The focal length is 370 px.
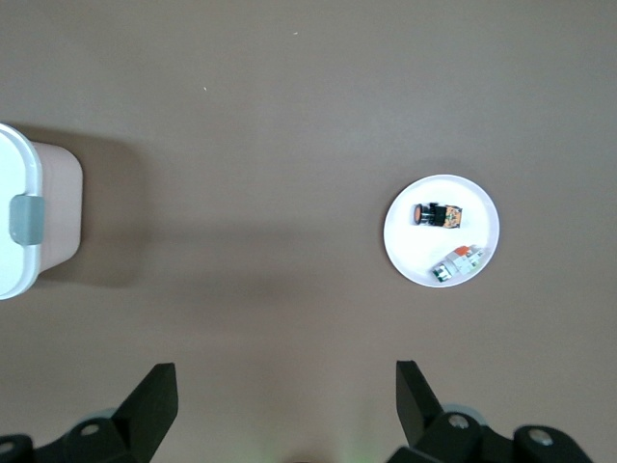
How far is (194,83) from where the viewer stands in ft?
1.960

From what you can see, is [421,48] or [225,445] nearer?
[421,48]

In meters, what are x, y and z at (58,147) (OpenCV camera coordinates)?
(-0.406, -0.138, 0.595)

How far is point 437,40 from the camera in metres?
0.574

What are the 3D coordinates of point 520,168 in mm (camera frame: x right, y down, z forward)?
(339, -105, 599)

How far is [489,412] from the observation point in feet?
2.188

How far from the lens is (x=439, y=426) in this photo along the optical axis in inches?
4.04

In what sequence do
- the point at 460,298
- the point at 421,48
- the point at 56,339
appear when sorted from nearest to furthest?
the point at 421,48 → the point at 460,298 → the point at 56,339

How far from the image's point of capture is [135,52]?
593 mm

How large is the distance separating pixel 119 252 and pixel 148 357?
0.653ft

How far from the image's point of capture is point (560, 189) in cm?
60.1

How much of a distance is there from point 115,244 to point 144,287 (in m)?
0.090

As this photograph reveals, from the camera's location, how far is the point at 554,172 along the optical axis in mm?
597

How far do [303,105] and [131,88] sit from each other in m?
0.281

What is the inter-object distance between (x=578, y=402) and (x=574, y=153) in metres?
0.438

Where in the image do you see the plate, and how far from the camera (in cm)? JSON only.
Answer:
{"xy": [414, 253], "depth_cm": 62.2}

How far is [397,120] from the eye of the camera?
1.952ft

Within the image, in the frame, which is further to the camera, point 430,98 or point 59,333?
point 59,333
